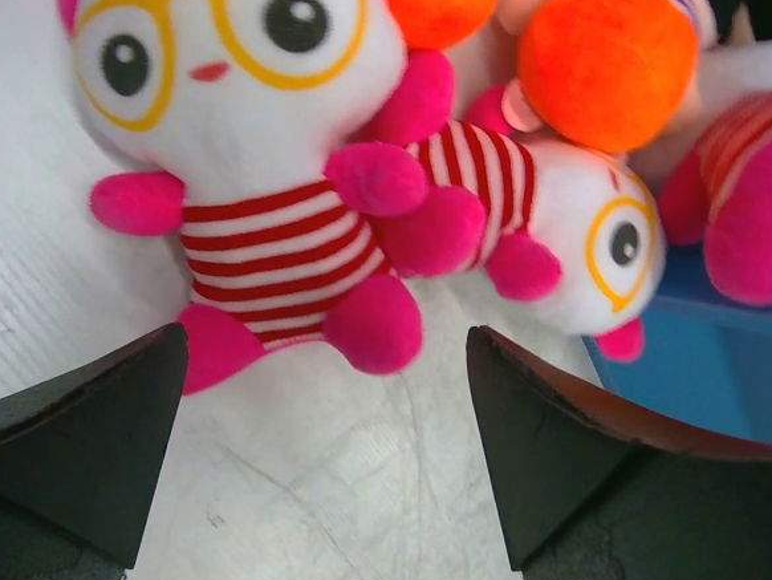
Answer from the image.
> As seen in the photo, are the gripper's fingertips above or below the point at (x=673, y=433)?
Above.
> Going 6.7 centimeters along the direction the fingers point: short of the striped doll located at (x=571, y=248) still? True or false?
True.
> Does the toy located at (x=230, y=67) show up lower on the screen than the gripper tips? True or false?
False.
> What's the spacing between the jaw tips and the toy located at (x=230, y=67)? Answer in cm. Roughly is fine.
9
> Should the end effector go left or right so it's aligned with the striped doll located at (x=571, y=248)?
right
